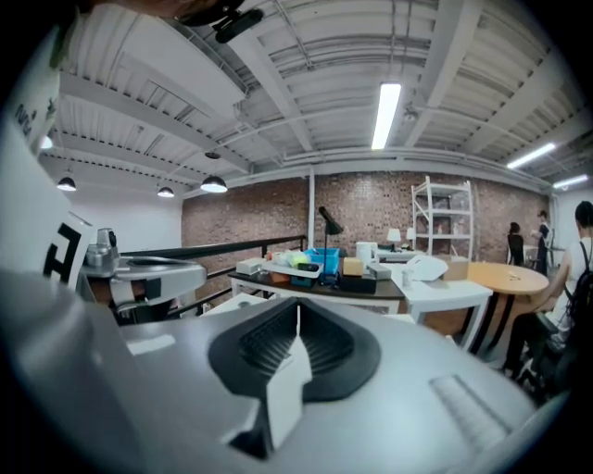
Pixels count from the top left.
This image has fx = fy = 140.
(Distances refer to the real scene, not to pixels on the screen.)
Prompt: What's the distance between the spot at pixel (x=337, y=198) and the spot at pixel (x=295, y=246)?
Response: around 1.41 m

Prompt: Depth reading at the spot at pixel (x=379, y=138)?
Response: around 1.52 m

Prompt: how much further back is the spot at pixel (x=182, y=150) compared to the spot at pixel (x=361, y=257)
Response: around 1.30 m

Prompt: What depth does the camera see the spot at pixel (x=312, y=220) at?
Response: around 2.90 m

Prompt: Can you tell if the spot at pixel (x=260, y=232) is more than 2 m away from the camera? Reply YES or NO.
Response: YES

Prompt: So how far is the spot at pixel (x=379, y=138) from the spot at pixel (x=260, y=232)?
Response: around 3.13 m

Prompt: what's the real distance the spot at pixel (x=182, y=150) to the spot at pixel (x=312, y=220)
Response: around 3.56 m

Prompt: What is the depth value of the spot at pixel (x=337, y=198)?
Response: around 2.82 m

